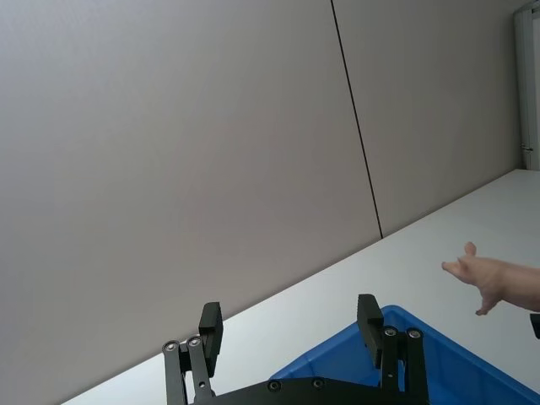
Question: 10 inches: is the point at x=72, y=39 farther than that from the camera?
Answer: yep

Question: Please tell me whether the point at x=150, y=300 or the point at x=9, y=96 is farther from the camera.
Answer: the point at x=150, y=300

Question: Depth-wise, how much farther is the point at x=437, y=244 than the point at x=494, y=355?
Answer: 9.3 inches

